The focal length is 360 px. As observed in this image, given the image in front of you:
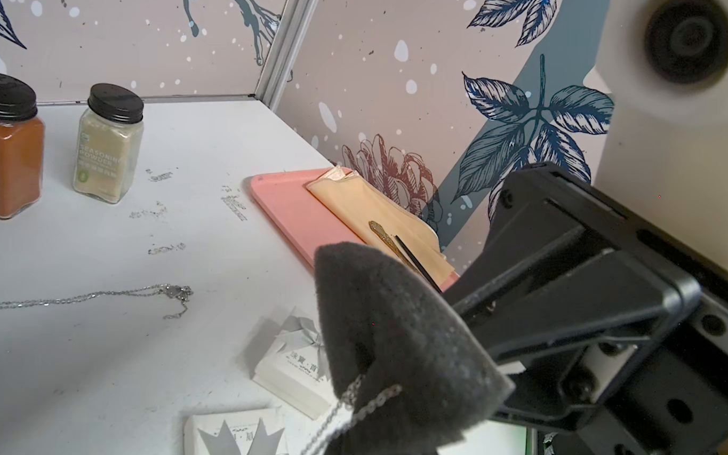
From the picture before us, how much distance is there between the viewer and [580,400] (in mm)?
115

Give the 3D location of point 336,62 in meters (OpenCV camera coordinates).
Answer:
(-0.054, -0.316, 0.749)

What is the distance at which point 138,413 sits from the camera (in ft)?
0.89

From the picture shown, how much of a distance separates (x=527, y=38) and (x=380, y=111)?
0.29 metres

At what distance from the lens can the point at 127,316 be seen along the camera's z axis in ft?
1.05

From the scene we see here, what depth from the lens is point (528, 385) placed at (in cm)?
12.4

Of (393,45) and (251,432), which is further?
(393,45)

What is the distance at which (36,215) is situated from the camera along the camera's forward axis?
0.34 meters

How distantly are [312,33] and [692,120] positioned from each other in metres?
0.78

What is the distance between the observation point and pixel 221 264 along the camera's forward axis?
1.355ft

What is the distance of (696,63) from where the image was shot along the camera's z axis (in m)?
0.08

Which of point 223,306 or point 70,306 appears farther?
point 223,306

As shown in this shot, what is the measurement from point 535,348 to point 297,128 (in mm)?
803

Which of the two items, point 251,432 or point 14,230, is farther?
point 14,230

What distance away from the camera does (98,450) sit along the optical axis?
246 mm

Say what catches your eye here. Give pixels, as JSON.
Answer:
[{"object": "necklace", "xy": [322, 438]}]

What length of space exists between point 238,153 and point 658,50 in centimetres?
58.1

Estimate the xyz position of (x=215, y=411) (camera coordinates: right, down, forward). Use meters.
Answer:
(-0.124, 0.144, 0.300)
